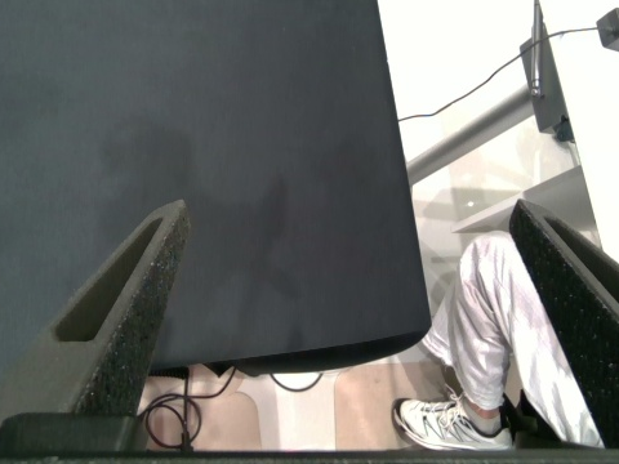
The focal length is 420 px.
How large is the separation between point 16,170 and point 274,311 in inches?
8.35

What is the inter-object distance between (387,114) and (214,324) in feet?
0.875

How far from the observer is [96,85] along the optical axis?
0.326 metres

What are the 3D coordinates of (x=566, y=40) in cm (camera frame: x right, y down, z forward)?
(37.2, -27.7, 60.0)

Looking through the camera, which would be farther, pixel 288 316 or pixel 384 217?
pixel 384 217

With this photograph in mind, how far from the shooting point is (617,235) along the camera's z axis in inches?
21.01

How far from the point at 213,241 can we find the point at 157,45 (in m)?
0.174

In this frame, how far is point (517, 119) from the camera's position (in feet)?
2.463

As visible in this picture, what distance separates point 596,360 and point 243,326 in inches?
10.62

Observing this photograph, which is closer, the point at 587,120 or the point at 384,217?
the point at 384,217

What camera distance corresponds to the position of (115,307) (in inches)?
3.25

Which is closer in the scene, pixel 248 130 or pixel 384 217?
pixel 248 130

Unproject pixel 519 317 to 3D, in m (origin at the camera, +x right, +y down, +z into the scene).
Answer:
(0.369, 0.151, 0.732)

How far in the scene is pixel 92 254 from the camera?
0.297 meters

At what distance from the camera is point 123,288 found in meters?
0.090

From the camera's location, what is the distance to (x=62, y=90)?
31.6 centimetres

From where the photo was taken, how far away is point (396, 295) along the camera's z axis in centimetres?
38.5

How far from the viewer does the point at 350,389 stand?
106.5cm

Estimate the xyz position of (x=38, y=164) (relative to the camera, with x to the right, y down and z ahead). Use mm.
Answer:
(-194, -48, 298)

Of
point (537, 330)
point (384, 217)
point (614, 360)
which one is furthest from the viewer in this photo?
point (537, 330)

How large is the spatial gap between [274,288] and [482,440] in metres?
0.836

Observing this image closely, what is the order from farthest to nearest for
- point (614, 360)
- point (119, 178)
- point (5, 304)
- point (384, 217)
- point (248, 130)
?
point (384, 217) > point (248, 130) > point (119, 178) > point (5, 304) > point (614, 360)

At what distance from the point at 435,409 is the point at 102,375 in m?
1.079
